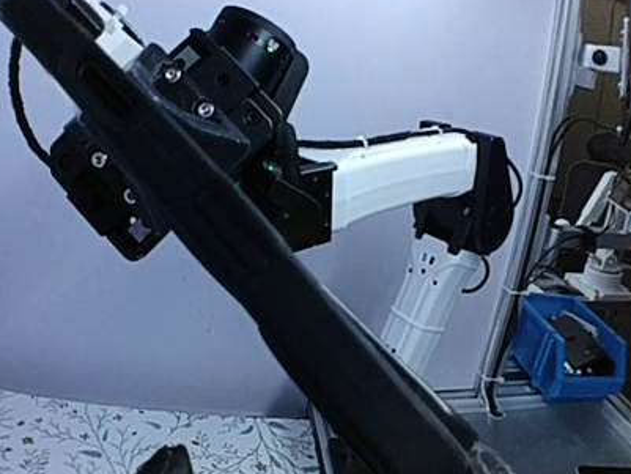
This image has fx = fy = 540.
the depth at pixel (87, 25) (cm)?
22 cm
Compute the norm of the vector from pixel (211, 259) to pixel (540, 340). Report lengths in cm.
89 cm
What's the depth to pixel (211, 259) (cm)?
9 cm
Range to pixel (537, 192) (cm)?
74 cm
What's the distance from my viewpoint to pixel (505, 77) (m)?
0.69 m
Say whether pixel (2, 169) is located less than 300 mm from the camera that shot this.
No
